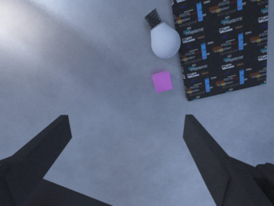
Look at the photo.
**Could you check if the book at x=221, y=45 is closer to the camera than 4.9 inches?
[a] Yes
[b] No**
[b] No

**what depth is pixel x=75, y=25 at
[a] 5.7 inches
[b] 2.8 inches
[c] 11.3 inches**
[c] 11.3 inches

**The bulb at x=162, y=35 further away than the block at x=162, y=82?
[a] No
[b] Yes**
[a] No

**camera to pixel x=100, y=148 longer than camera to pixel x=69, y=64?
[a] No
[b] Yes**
[b] Yes

